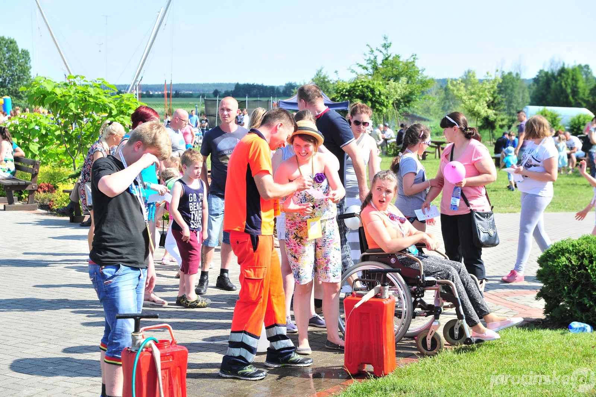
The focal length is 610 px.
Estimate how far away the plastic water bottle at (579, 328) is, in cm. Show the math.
Endpoints: (568, 327), (592, 327)
Physical size ≈ 22.2 cm
Size in the image = 592 - 568 = 24 px
Distance from the camera = focal length × physical size / size in the image = 610 × 22.2 / 24 = 564.2 cm
